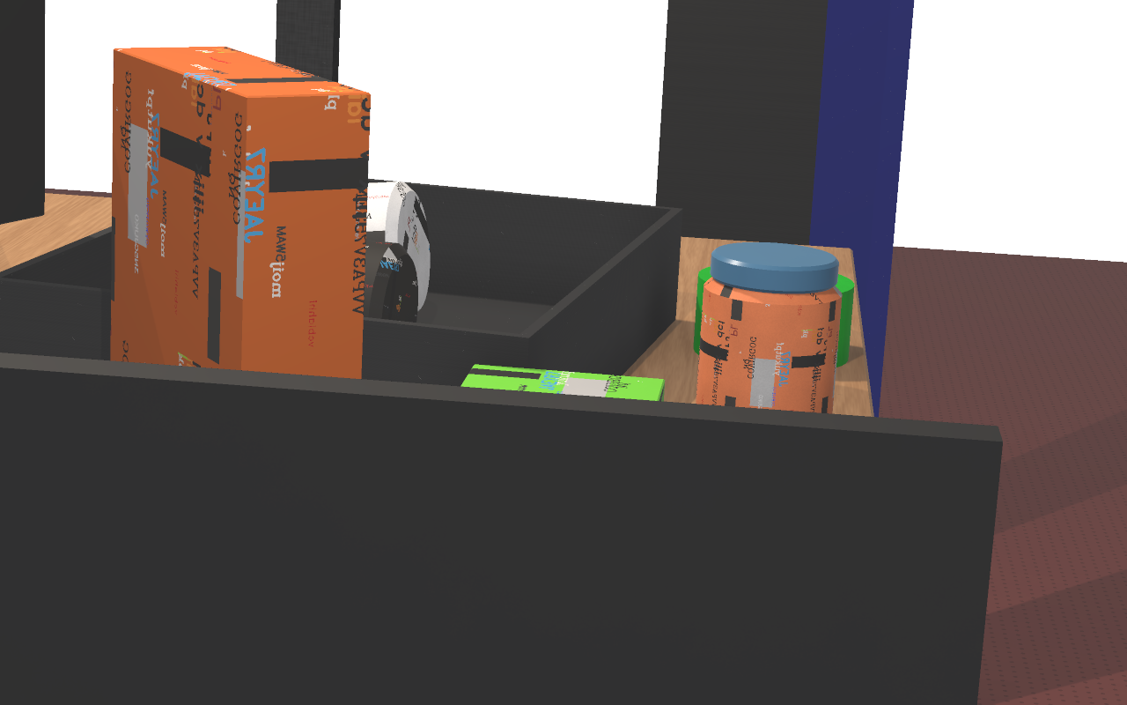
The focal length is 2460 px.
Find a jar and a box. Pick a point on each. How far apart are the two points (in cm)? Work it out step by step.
Jar: pixel (769, 328), depth ~ 132.7 cm
Box: pixel (237, 213), depth ~ 109.7 cm
Difference in the image plane ~ 26.2 cm
Depth difference = 132.7 - 109.7 = 23.0 cm
Total distance = sqrt(difference in the image plane**2 + depth difference**2) = sqrt(26.2**2 + 23.0**2) = 34.9 cm
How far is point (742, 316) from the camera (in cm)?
133.0
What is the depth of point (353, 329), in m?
1.131
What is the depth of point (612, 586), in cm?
83.6
